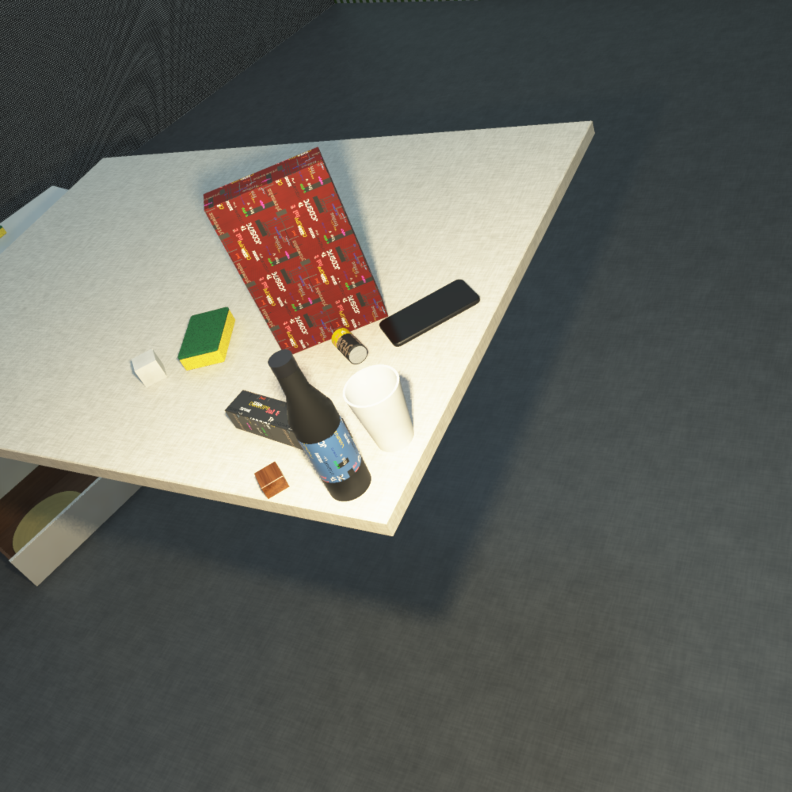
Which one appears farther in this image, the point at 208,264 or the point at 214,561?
the point at 214,561

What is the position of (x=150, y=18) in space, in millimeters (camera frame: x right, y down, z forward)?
(-1296, -1989, 4458)

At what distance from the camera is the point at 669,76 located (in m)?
3.336

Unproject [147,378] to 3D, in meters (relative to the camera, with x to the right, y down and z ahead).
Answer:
(-0.417, -0.030, 1.419)

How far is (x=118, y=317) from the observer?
5.329 ft

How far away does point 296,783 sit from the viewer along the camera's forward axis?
177.3 cm

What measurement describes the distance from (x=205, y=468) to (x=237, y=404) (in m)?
0.105

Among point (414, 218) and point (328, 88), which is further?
point (328, 88)

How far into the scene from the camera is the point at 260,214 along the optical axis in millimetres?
1196

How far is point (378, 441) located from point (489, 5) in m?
3.968

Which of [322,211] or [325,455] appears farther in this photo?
[322,211]

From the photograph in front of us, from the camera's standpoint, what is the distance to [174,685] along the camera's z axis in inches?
80.61

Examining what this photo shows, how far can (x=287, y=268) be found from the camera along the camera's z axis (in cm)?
126.0

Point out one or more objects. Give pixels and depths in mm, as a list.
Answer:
- bottle [321,432]: 1013 mm
- box [296,251]: 1244 mm

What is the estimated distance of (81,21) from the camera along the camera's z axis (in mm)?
4209

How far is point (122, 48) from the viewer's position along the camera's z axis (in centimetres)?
439.7

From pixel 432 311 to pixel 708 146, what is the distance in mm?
2040

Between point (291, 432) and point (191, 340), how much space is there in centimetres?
35.5
